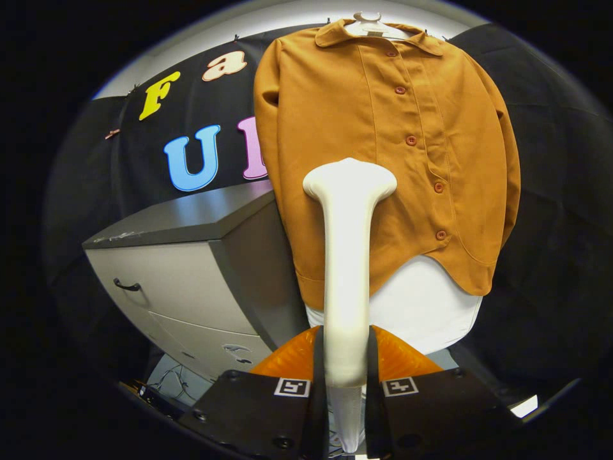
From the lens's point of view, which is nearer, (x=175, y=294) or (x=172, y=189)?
(x=175, y=294)

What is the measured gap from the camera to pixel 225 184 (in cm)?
86.2

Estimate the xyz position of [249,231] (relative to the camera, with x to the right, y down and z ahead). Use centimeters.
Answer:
(-6.6, 0.2, 23.6)

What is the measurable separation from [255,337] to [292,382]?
23.2 cm

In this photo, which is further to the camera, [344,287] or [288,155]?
[288,155]

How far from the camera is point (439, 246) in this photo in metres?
0.268

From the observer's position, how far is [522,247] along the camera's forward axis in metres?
0.408

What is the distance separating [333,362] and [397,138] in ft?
0.990

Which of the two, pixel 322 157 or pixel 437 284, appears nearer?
pixel 322 157

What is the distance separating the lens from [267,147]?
0.283 meters

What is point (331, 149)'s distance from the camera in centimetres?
26.8

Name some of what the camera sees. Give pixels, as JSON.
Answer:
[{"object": "black cloth wall", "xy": [573, 192]}, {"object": "white plastic hanger", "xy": [370, 25]}, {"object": "floor", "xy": [173, 380]}, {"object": "dark handle", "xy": [131, 288]}]

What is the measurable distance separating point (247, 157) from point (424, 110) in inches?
29.30

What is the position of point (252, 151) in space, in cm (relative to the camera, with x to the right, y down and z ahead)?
(-24.1, -37.7, 80.9)

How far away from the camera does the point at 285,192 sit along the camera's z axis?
0.963 feet

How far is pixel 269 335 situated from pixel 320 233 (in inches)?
7.20

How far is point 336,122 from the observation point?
257mm

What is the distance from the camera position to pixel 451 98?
20.3 cm
